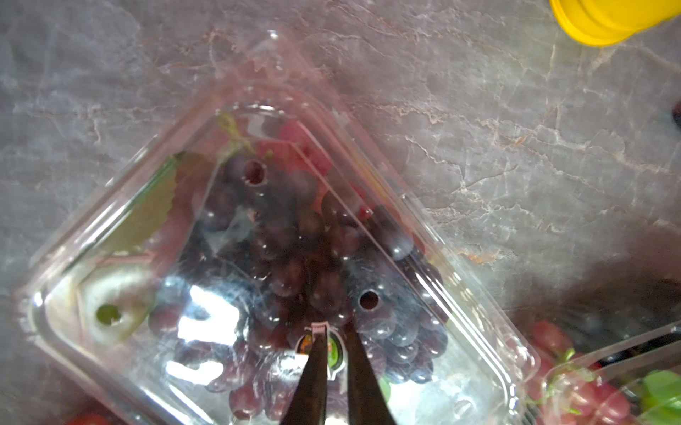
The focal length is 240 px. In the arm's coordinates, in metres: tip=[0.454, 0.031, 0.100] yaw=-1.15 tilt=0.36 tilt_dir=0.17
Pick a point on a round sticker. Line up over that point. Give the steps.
Round sticker: pixel (334, 350)
Spot straight below the gripper: (338, 345)
Error right in the picture ~ -0.001 m
Error up in the picture ~ -0.001 m
Picture right, in the arm's axes = (cos(yaw), sin(yaw)) = (cos(-1.15), sin(-1.15)) = (0.408, -0.913)
Picture up, in the arm's axes = (-sin(yaw), cos(yaw)) = (0.913, 0.408)
Move = error right * picture right + error up * picture up = -0.001 * (0.408, -0.913) + (-0.001) * (0.913, 0.408) = (-0.001, 0.001) m
New position = tip + move = (0.454, 0.031) + (-0.001, 0.001) = (0.453, 0.032) m
Distance to move = sqrt((-0.001)**2 + 0.001**2) = 0.001 m
Lined up to begin with (within 0.02 m)? 0.001 < 0.02, so yes
